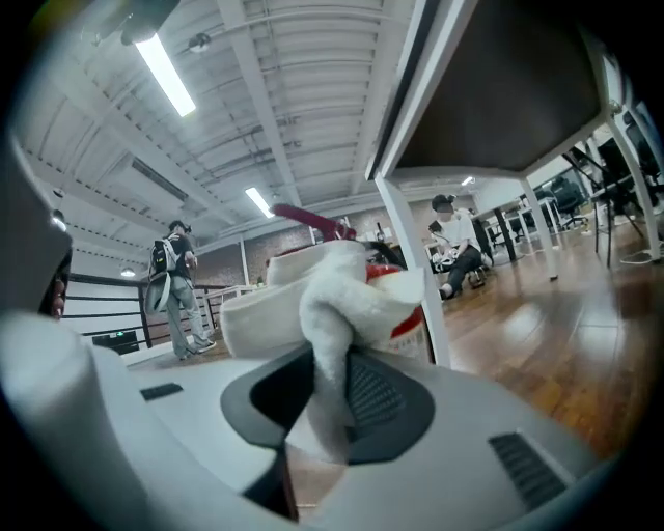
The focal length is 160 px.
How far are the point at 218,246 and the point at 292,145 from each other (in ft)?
11.810

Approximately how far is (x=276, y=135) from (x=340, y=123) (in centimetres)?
110.7

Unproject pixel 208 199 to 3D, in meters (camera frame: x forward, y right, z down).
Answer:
(2.658, -2.600, -1.347)

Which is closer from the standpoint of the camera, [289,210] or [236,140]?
[289,210]

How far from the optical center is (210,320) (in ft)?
7.410

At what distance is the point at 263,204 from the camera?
9.521 feet

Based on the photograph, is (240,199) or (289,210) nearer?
(289,210)

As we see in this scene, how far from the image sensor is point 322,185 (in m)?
3.684

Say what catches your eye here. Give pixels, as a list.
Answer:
- cloth (330, 343)
- standing person (174, 281)

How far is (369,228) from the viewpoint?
432.6 centimetres

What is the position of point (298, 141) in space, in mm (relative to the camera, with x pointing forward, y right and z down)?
(2256, -571, -2093)

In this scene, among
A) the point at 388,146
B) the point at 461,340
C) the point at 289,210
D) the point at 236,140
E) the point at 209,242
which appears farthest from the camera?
the point at 209,242

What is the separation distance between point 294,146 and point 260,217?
7.600 feet

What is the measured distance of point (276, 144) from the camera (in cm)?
191.8

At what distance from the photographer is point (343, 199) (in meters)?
3.891

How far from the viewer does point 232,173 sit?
2.463 m

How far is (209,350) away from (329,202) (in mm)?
3826

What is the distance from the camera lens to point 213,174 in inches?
89.91
